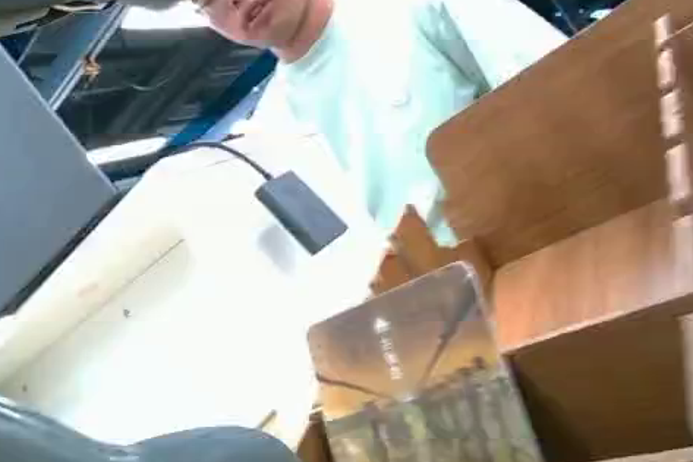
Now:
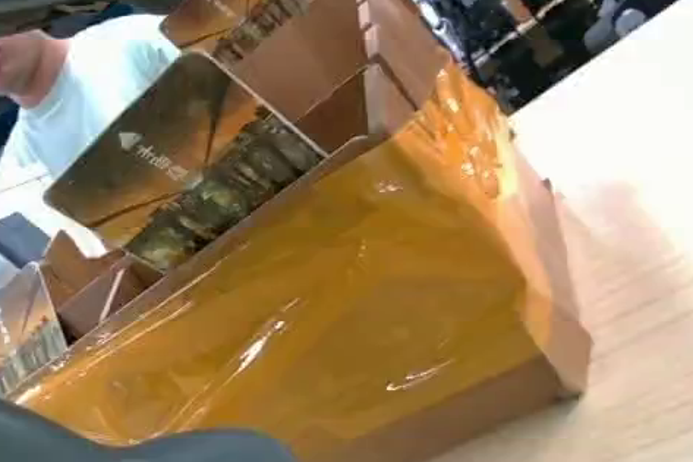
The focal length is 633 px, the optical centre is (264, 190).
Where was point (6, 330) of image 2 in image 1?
[395, 359]
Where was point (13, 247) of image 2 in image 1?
[290, 210]
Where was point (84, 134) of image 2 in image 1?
[345, 93]
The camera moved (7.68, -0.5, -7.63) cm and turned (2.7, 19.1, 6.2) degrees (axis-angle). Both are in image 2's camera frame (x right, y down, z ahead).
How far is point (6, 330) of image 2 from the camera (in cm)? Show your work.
In image 1: (395, 359)
Lens distortion: small
With the camera's turn undone = (395, 359) rotated by (-2.7, -19.1, -6.2) degrees = (201, 385)
Disparity in x = 201 − 6 = 195 px
Pixels from centre = 201 − 264 = -63 px
Depth = (focal length × move right − pixels from centre × move ahead) ÷ disparity = (633 × 7.68 − (-63) × (-7.63)) ÷ 195 = (4861.44 − 480.69) ÷ 195 = 4380.75 ÷ 195 = 22.5 cm
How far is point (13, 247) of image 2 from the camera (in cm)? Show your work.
In image 1: (290, 210)
Lens distortion: small
With the camera's turn undone = (290, 210) rotated by (-2.7, -19.1, -6.2) degrees = (78, 250)
Disparity in x = 78 − 13 = 65 px
Pixels from centre = 78 − 264 = -186 px
Depth = (focal length × move right − pixels from centre × move ahead) ÷ disparity = (633 × 7.68 − (-186) × (-7.63)) ÷ 65 = (4861.44 − 1419.18) ÷ 65 = 3442.26 ÷ 65 = 53.0 cm
